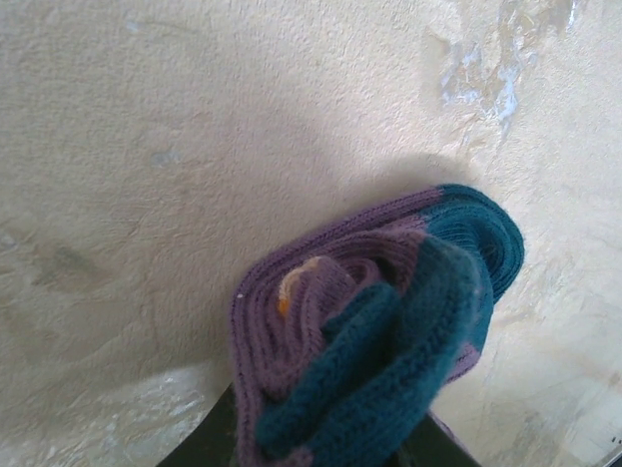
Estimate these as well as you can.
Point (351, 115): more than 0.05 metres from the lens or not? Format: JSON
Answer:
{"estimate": true}
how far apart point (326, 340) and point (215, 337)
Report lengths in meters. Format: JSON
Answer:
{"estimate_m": 0.037}
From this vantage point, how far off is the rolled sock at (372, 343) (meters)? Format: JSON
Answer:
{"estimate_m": 0.072}
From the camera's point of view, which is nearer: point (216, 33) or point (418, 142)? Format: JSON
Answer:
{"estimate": "point (216, 33)"}
